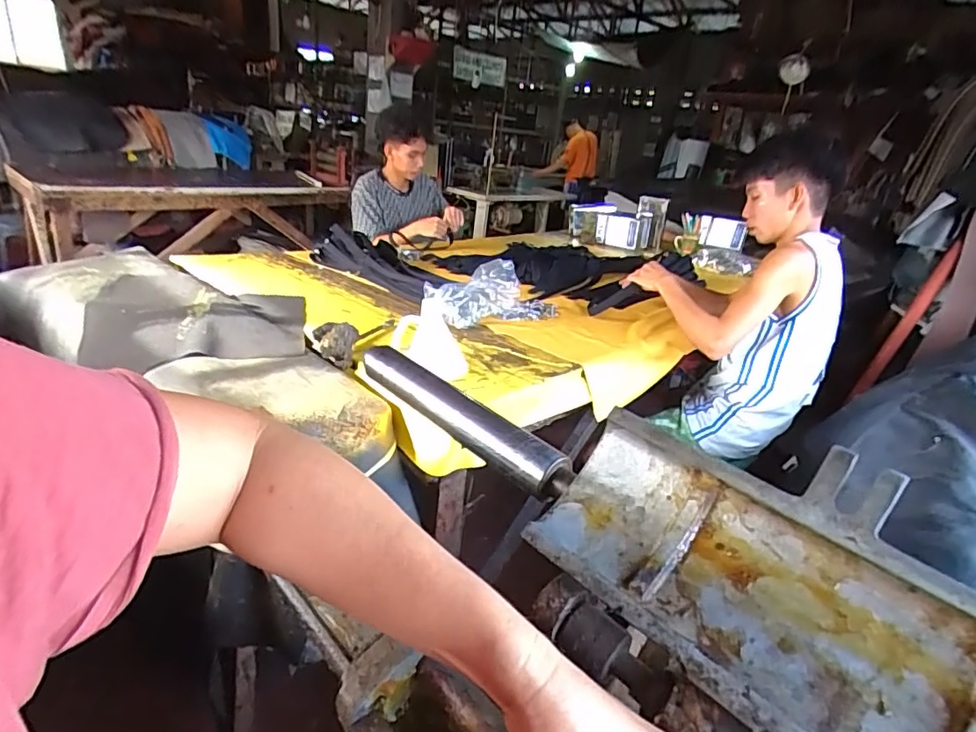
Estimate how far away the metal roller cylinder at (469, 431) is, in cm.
48.8
